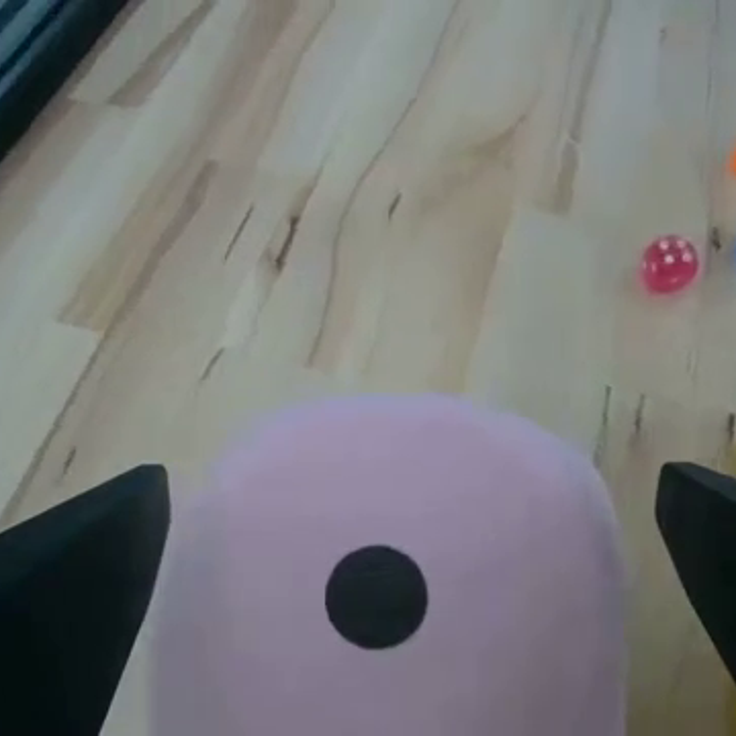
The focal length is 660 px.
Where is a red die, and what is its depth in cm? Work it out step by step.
Pixel: (669, 266)
Edges: (669, 236), (669, 291)
Size in pixels = 291 - 236 = 55 px
Actual size: about 1.8 cm
Distance = focal length * actual size / size in pixels = 660 * 1.8 / 55 = 21.6 cm
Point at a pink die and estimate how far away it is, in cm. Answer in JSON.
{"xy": [391, 585], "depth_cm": 10.9}
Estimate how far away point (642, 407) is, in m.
0.207
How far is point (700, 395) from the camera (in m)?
0.207
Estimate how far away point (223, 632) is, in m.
0.108
